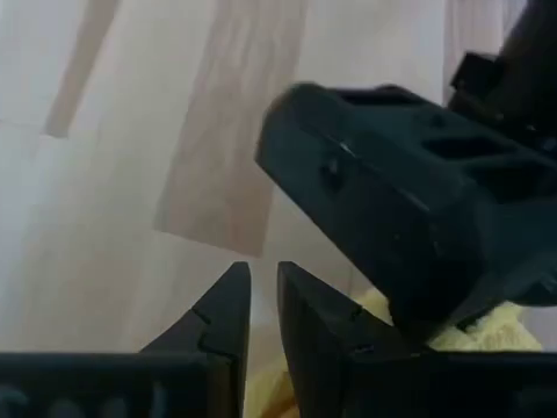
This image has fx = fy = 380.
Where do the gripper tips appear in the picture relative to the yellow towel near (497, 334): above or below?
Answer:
The gripper tips appear above the yellow towel near (497, 334) in the picture.
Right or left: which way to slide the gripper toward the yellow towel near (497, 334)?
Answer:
To line up with the yellow towel near (497, 334), the gripper must shift right.
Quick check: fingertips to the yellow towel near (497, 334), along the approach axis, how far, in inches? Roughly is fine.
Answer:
Along the tool axis, the yellow towel near (497, 334) sits beyond the tool tip by 2 in.
